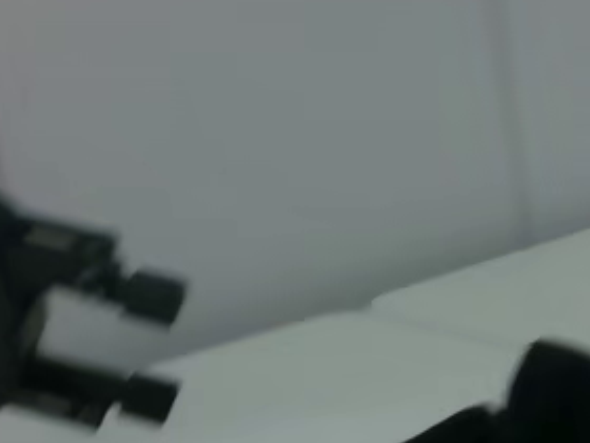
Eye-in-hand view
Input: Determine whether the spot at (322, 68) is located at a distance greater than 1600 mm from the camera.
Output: No
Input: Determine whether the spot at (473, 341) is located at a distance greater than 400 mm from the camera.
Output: Yes
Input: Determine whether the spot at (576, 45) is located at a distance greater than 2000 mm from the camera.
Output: No
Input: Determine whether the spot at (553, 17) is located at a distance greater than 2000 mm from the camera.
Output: No
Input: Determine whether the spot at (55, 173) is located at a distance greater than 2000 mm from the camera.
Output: No
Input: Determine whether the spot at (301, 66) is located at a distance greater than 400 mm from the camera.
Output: Yes
